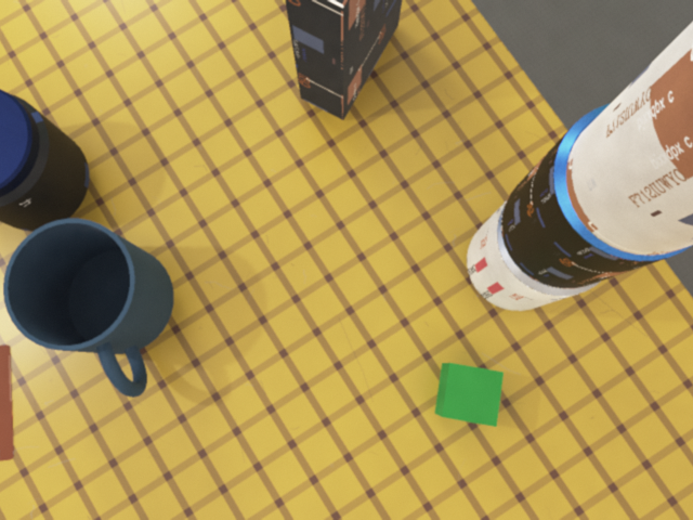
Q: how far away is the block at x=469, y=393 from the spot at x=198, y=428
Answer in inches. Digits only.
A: 7.9
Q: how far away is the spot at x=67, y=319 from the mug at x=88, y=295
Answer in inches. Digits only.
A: 0.9
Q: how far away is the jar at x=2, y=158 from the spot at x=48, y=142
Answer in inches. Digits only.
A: 1.3
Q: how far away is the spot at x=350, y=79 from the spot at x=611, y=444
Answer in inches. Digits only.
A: 12.8
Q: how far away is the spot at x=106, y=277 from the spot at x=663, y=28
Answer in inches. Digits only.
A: 44.1
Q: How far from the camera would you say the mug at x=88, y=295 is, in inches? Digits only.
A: 19.9
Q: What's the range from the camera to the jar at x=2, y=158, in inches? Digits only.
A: 16.7
